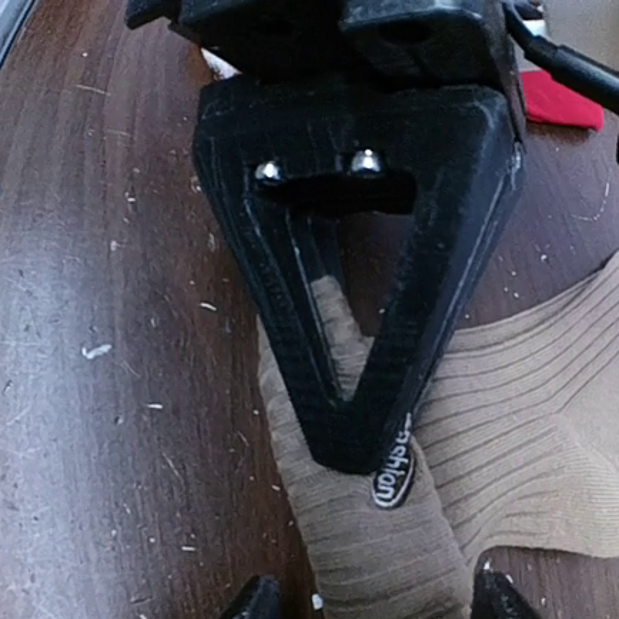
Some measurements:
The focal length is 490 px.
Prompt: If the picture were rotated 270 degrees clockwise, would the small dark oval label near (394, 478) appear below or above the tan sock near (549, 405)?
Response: below

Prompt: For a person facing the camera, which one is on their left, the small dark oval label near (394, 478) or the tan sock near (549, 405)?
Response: the tan sock

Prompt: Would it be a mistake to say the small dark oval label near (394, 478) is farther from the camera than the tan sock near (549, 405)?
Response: yes

